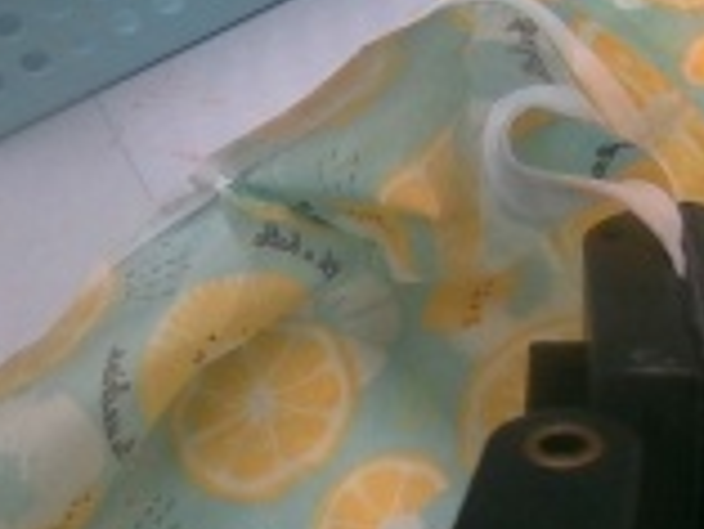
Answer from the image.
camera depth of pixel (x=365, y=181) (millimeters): 217
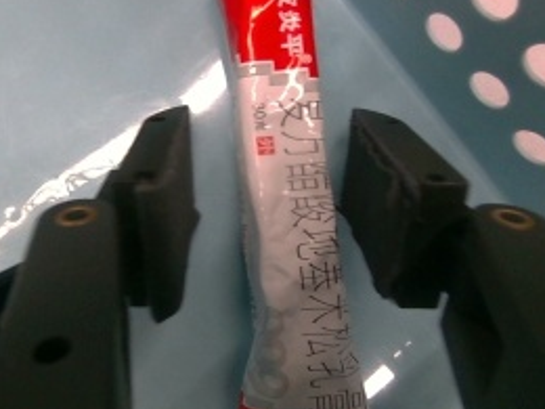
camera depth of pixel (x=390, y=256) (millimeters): 87
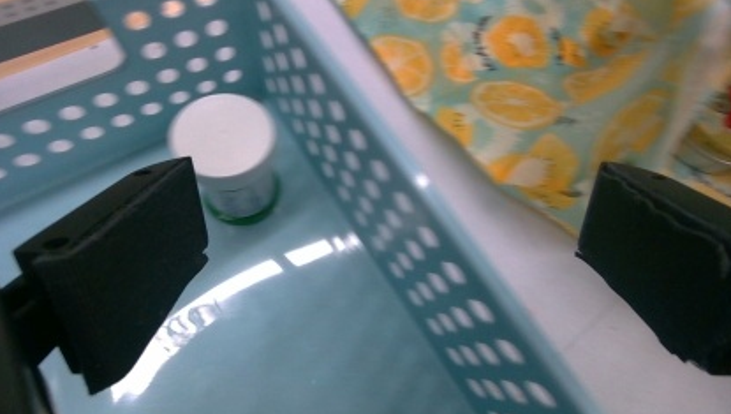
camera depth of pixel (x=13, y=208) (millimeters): 188
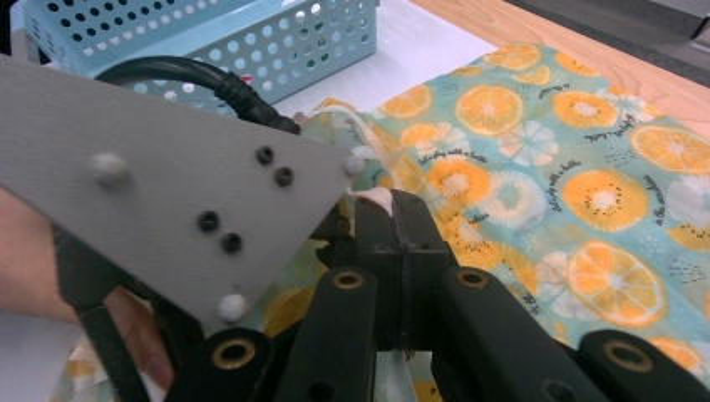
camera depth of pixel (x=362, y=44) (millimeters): 345
